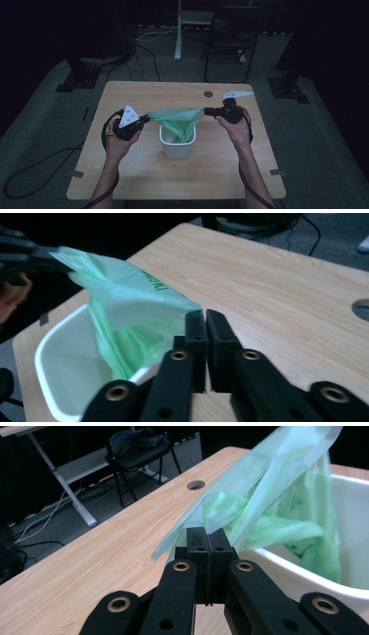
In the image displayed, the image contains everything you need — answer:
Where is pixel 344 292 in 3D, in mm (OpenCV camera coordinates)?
(278, -45, 324)

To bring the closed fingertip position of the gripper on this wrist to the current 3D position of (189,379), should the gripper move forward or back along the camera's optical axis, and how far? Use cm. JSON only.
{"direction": "back", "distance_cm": 5.4}

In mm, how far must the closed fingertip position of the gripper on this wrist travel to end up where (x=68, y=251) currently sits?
189

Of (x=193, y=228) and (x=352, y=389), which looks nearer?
(x=352, y=389)

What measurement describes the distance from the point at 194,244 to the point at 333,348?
1.344ft

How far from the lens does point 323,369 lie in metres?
0.257

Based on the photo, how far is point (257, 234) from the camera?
1.506m

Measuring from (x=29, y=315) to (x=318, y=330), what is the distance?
150.6cm

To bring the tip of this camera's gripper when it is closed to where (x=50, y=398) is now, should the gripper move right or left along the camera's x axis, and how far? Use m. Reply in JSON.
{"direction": "left", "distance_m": 0.117}

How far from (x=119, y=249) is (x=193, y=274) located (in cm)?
109.3

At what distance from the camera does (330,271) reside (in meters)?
0.359

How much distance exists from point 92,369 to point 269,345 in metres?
0.258

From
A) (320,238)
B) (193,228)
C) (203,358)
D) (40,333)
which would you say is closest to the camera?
(203,358)

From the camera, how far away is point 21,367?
0.402 meters

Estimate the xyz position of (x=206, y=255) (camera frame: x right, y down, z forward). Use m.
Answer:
(0.060, -0.162, 0.489)

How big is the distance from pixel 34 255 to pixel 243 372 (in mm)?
248

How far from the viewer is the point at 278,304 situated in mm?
340

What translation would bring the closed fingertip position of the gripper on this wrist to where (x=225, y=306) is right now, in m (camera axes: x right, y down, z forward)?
(0.073, -0.030, 0.256)

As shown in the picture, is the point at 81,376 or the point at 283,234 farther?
the point at 283,234

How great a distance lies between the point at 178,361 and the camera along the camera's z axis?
0.067 m

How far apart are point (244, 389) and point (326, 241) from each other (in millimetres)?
1673

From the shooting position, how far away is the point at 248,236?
151.4 centimetres

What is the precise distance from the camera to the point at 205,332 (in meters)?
0.085

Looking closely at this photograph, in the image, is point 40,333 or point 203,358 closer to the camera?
point 203,358

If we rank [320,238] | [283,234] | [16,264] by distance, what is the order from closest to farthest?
[16,264], [320,238], [283,234]

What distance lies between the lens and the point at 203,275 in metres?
0.443

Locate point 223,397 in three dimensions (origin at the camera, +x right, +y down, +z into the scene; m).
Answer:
(0.056, 0.113, 0.268)
